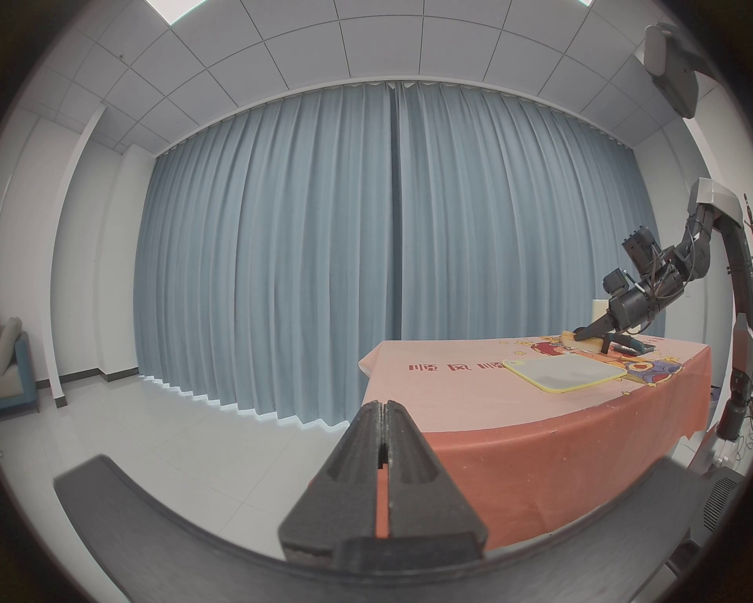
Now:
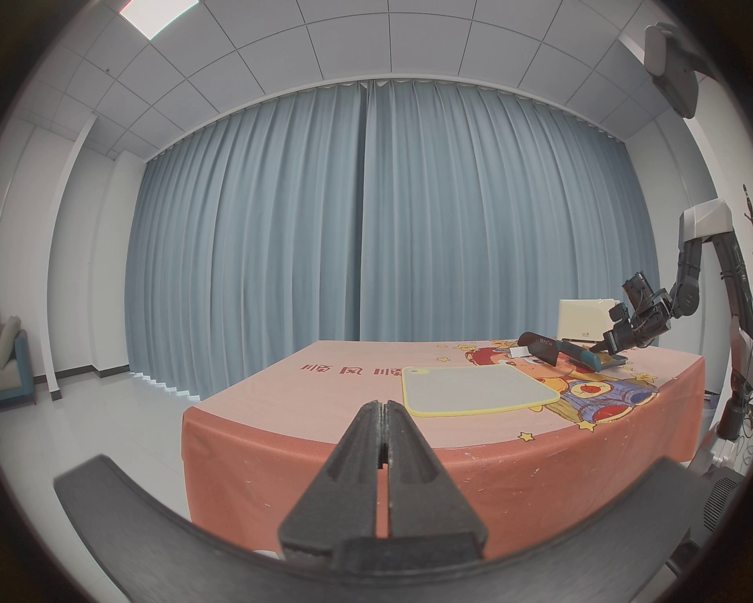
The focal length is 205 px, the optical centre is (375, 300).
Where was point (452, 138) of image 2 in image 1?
[481, 143]
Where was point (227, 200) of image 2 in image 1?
[251, 196]
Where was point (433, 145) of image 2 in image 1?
[463, 148]
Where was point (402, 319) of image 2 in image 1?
[441, 318]
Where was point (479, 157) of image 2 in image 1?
[507, 162]
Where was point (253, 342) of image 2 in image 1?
[285, 344]
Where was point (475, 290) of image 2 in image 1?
[508, 290]
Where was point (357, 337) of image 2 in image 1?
[398, 336]
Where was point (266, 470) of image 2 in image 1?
[489, 464]
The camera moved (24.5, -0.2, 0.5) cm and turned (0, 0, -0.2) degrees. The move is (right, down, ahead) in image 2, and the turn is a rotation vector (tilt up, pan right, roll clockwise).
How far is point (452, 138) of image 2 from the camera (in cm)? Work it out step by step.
Same point in image 1: (481, 143)
Lens distortion: too large to triangulate
Depth by eye ≈ 123.2 cm
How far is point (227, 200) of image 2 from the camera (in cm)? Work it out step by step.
Same point in image 1: (251, 196)
Lens distortion: too large to triangulate
Depth by eye ≈ 136.2 cm
